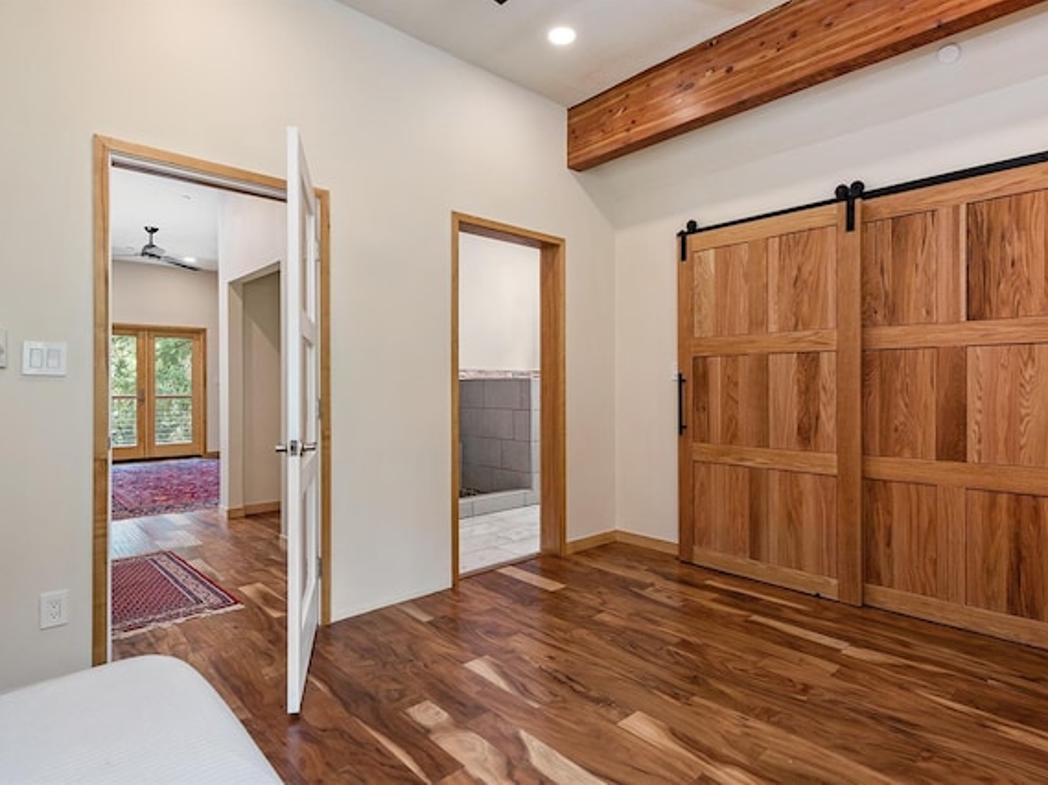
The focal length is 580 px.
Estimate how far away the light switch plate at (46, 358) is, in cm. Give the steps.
Endpoints: (21, 358), (66, 358)
True span ≈ 16.2 cm
Span in pixels = 66 − 21 = 45 px
Depth = focal length × true span ÷ span in pixels = 580 × 16.2 ÷ 45 = 208.8 cm
